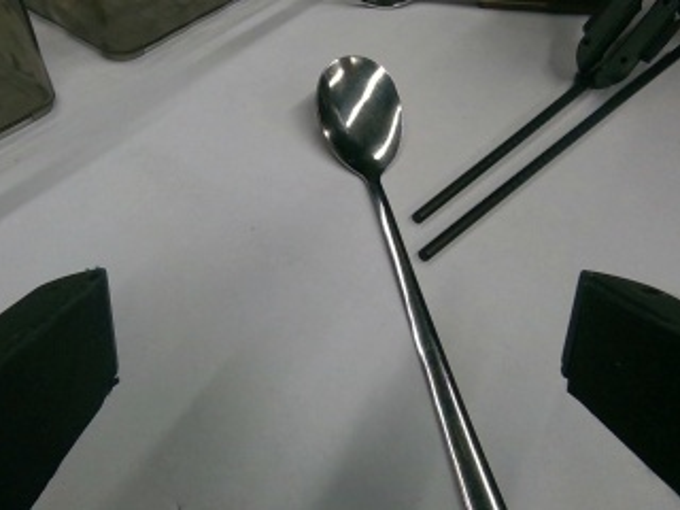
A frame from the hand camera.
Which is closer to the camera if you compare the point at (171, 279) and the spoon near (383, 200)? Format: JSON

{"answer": "point at (171, 279)"}

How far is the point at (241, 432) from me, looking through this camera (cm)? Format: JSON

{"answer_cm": 12}

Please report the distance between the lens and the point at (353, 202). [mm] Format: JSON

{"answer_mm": 172}

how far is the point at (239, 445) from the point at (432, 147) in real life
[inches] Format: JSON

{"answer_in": 6}

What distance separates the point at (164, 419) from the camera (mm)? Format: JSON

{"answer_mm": 116}

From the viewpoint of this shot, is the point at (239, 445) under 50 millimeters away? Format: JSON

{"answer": false}

